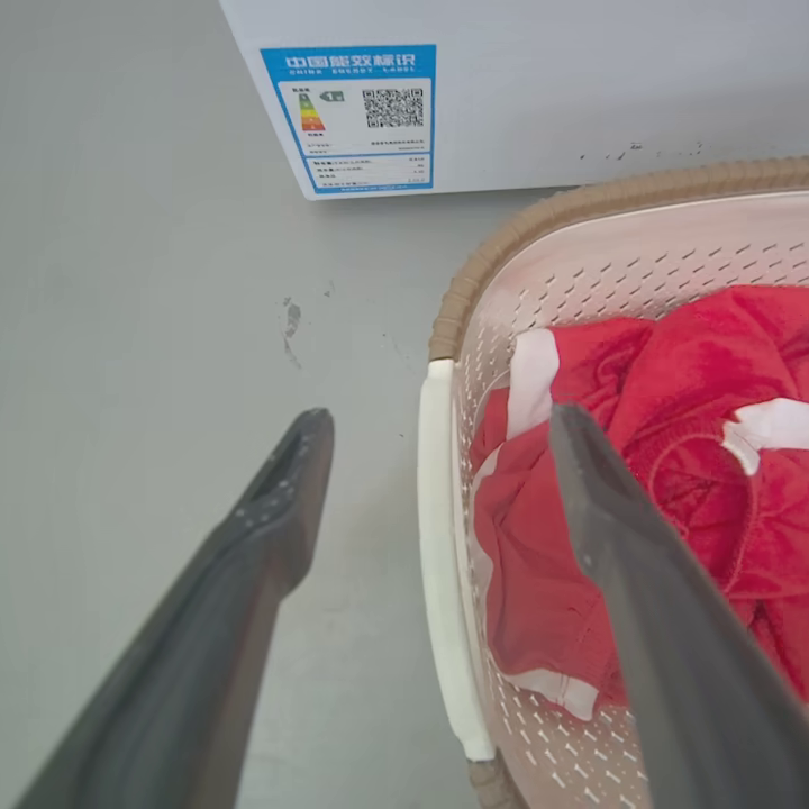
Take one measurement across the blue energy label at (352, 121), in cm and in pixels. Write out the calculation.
Real size ≈ 7.3 cm
Edges: (285, 123), (433, 119)
Size in the image = √((433 − 285)² + (123 − 119)²) = 148 px
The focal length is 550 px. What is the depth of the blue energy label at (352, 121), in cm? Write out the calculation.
Distance = focal length × real size / size in the image = 550 × 7.3 / 148 = 27.1 cm
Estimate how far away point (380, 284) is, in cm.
36.1
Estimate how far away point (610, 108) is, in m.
0.274
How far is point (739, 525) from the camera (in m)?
0.261
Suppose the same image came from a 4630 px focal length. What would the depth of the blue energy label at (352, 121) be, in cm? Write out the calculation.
Distance = focal length × real size / size in the image = 4630 × 7.3 / 148 = 228.4 cm
